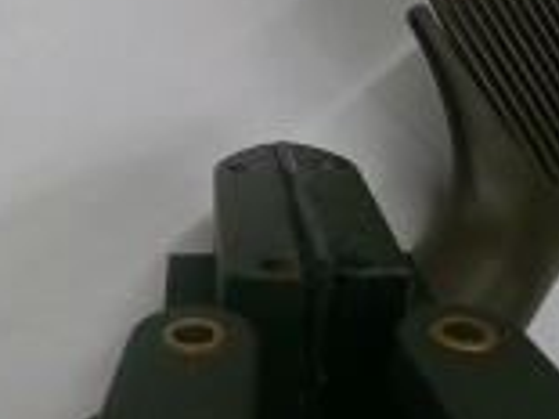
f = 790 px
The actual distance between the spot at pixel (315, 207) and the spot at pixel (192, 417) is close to 1.3 inches.
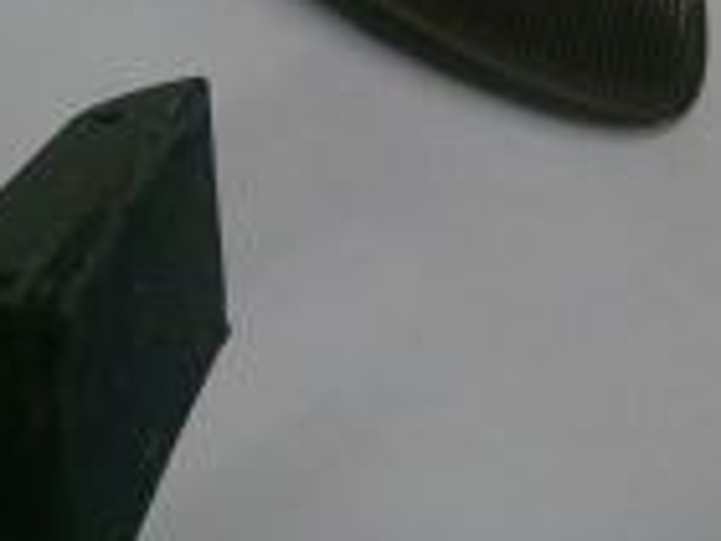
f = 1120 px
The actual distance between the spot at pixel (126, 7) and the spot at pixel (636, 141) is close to 4.1 inches.
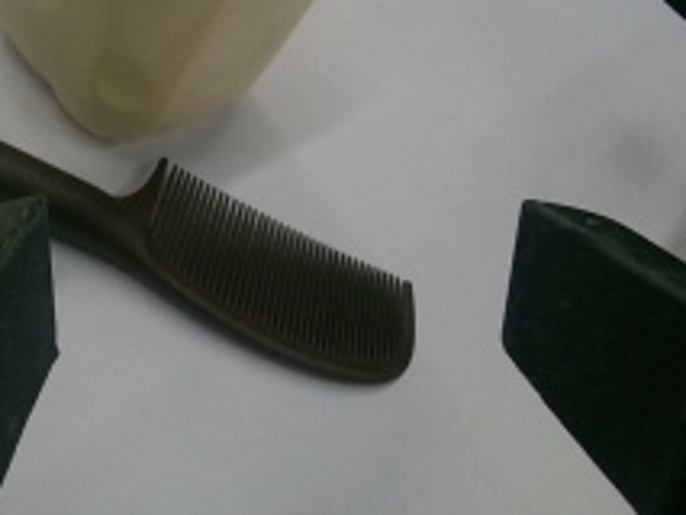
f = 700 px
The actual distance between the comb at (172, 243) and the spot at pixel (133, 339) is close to 1.3 inches.
